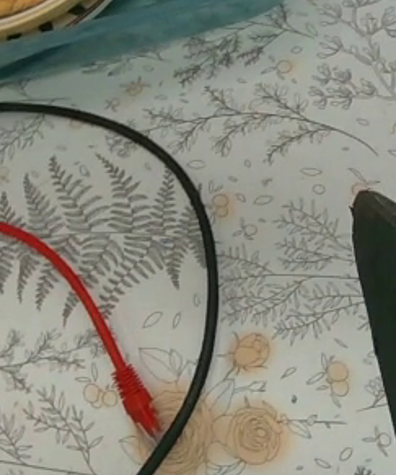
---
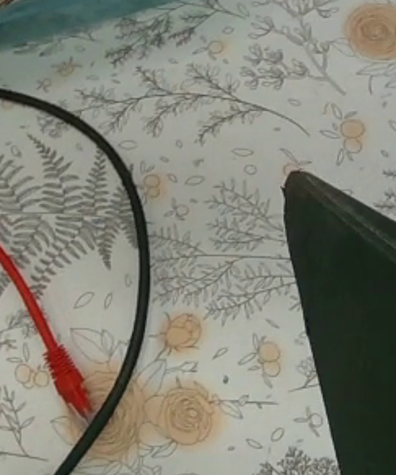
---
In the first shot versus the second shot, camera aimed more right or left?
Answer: left
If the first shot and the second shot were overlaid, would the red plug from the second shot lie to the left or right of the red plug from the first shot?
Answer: left
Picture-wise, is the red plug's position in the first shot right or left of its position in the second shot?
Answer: right
